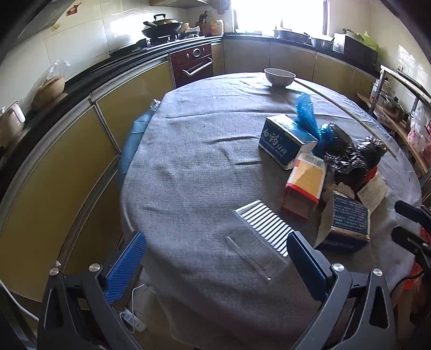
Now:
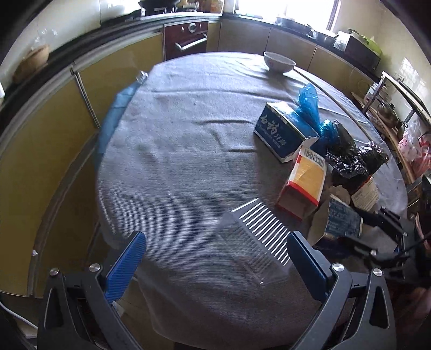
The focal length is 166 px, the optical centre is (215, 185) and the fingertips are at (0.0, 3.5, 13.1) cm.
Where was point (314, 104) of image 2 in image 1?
[310, 111]
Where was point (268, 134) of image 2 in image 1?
[271, 145]
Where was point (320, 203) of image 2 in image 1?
[323, 201]
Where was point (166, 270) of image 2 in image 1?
[180, 269]
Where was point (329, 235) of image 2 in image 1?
[337, 228]
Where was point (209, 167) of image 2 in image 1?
[219, 180]
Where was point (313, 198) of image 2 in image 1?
[313, 196]
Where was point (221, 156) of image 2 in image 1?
[229, 169]
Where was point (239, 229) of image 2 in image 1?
[247, 232]
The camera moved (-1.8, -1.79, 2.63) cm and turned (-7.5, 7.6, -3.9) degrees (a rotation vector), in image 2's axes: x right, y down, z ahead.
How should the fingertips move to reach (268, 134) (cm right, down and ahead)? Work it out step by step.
Same point in image 1: (271, 145)
Lens distortion: small
Corrected for the turn = (271, 145) rotated by (7.5, -7.6, 3.9) degrees = (252, 126)
Disparity in x = 252 − 268 = -16 px
Pixels from centre = 252 − 215 = 37 px
Depth = (focal length × move right − pixels from centre × move ahead) ÷ disparity = (166 × (-1.8) − 37 × 2.63) ÷ (-16) = (-298.8 − 97.31) ÷ (-16) = -396.11 ÷ (-16) = 24.8 cm
Right of the camera ≈ 8.6 cm
Down from the camera ≈ -8.2 cm
Offset = (right, down, depth) − fingertips = (8.6, -8.2, 24.8) − (0.0, 3.5, 13.1) = (8.6, -11.7, 11.7) cm
Between the fingers? no
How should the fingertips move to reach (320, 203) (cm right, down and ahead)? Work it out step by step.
Same point in image 1: (323, 201)
Lens distortion: large, but it has little effect on this depth
Corrected for the turn = (323, 201) rotated by (7.5, -7.6, 3.9) degrees = (293, 185)
Disparity in x = 293 − 320 = -27 px
Pixels from centre = 293 − 215 = 78 px
Depth = (focal length × move right − pixels from centre × move ahead) ÷ disparity = (166 × (-1.8) − 78 × 2.63) ÷ (-27) = (-298.8 − 205.14) ÷ (-27) = -503.94 ÷ (-27) = 18.7 cm
Right of the camera ≈ 14.0 cm
Down from the camera ≈ 2.4 cm
Offset = (right, down, depth) − fingertips = (14.0, 2.4, 18.7) − (0.0, 3.5, 13.1) = (14.0, -1.1, 5.6) cm
Between the fingers? no
